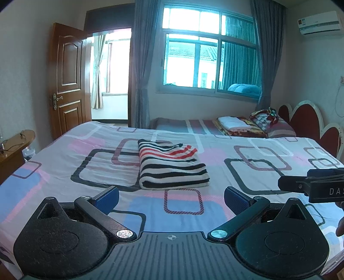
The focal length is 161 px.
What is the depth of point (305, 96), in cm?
159.1
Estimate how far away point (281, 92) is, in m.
2.10
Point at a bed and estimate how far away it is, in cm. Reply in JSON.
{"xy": [215, 215], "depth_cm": 37.9}
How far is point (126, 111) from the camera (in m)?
3.58
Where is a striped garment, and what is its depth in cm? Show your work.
Position in the image: (172, 164)
Endpoints: (139, 164), (205, 164)
Size in the image = 205 − 139 = 66 px
Real size ≈ 21.1 cm
Distance = focal length × real size / size in the image = 161 × 21.1 / 66 = 51.5 cm
